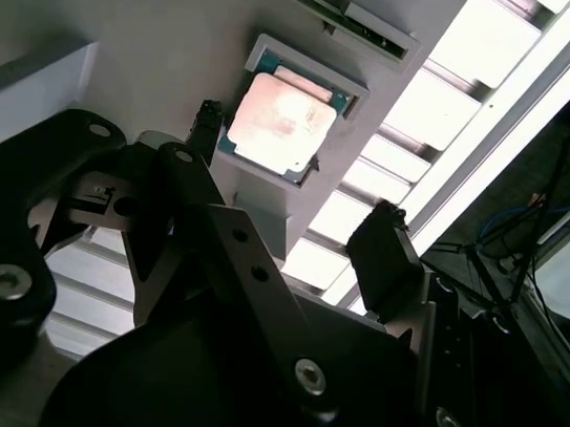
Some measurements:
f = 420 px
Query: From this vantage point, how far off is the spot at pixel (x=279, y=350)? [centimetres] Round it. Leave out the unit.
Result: 7
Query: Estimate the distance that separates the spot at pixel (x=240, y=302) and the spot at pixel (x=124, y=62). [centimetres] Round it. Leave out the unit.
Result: 17
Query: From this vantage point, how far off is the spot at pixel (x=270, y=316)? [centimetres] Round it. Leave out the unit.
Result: 7
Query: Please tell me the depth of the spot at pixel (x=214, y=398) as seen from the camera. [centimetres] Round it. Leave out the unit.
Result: 6
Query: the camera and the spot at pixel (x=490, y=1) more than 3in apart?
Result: yes
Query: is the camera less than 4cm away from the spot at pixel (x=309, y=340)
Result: no
